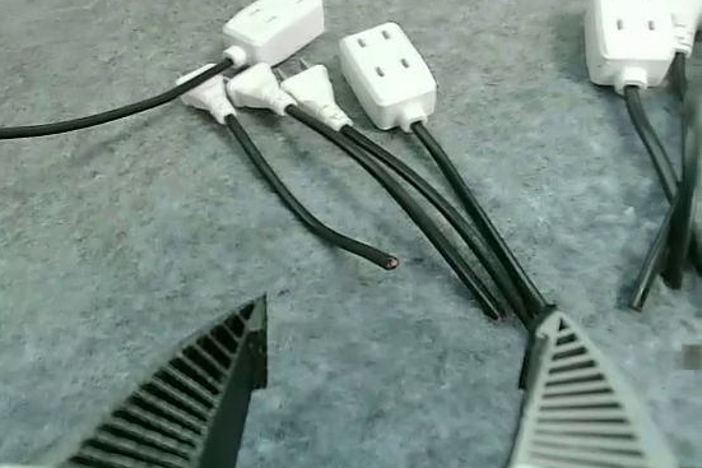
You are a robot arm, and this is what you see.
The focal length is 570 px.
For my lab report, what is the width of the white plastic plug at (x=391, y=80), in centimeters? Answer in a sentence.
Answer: From the image, the width of the white plastic plug at (x=391, y=80) is estimated at 3.2 centimeters.
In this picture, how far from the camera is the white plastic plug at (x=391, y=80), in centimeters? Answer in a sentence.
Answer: Along the camera's viewing axis, the white plastic plug at (x=391, y=80) is 24.9 centimeters out.
